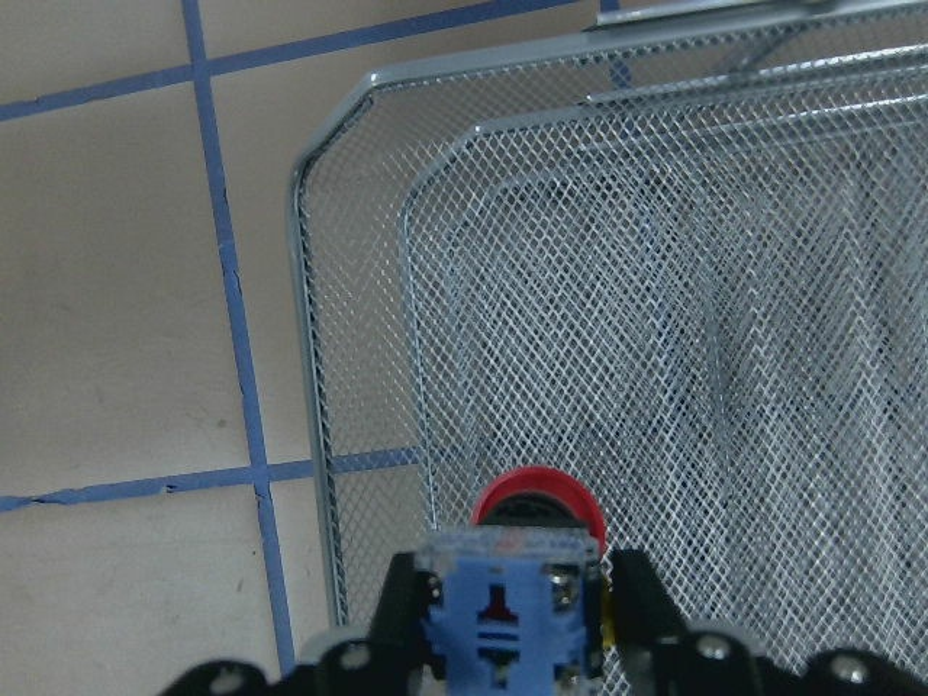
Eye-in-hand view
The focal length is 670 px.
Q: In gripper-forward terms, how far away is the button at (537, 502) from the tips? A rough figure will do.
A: 0.03 m
